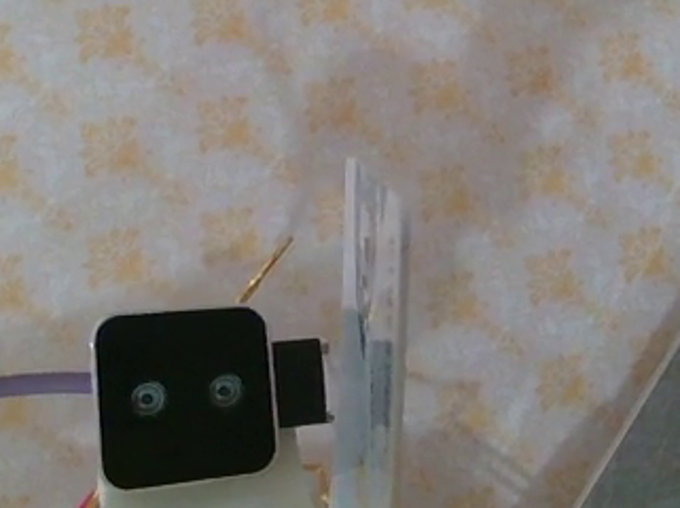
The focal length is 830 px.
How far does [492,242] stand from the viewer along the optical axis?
731 mm

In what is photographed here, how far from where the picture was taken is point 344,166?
2.349 feet

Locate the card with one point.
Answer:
[371,322]

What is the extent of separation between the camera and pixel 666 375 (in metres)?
0.639

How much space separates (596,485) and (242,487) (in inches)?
19.40

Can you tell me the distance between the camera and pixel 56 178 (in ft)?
2.225

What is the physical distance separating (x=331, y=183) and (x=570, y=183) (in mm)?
221

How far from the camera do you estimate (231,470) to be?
20.0 cm

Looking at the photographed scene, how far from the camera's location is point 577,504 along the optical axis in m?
0.647

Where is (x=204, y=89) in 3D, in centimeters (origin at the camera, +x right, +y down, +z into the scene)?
(-11.3, -13.8, 70.2)

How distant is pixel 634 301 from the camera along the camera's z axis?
0.748 m

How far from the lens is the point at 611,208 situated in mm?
751

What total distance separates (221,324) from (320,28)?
1.833ft

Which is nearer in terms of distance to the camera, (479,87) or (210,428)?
(210,428)

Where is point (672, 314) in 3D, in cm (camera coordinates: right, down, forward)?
(31.0, 5.6, 75.2)

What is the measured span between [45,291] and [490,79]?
0.420 metres

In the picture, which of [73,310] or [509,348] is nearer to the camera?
[73,310]

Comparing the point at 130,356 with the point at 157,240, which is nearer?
the point at 130,356
